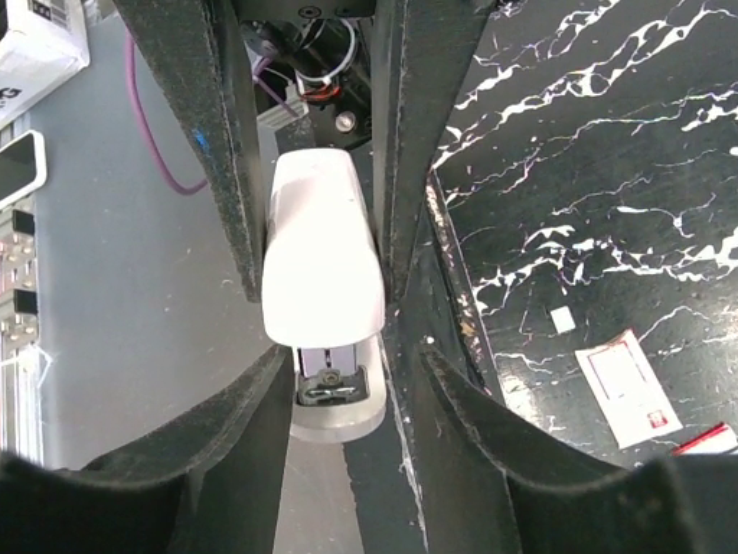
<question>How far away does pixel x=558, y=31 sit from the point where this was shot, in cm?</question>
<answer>Around 44.8 cm.</answer>
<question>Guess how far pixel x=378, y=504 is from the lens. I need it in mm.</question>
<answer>Depth: 439 mm.</answer>
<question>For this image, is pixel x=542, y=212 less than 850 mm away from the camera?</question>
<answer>yes</answer>
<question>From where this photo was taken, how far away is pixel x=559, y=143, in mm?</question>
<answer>About 430 mm.</answer>
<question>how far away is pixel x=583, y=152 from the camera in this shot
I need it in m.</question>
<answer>I'd say 0.421 m.</answer>
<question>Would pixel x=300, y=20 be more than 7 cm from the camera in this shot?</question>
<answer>yes</answer>
